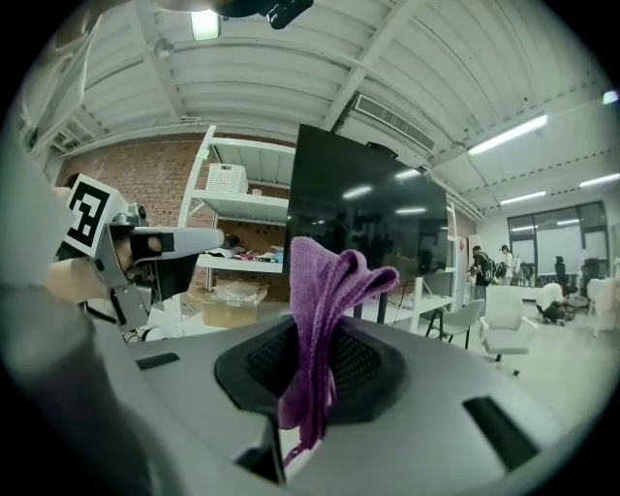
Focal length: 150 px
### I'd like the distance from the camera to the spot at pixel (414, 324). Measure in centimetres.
about 117 centimeters

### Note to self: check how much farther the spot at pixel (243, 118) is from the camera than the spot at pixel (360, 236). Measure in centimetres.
about 88 centimeters

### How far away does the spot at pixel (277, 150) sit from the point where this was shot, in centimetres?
about 92 centimeters

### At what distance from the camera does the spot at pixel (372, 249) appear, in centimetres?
about 67 centimeters

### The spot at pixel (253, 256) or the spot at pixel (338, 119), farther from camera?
the spot at pixel (338, 119)

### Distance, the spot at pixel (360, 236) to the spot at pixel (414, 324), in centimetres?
about 124 centimeters

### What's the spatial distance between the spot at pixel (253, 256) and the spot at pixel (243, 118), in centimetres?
about 193 centimeters

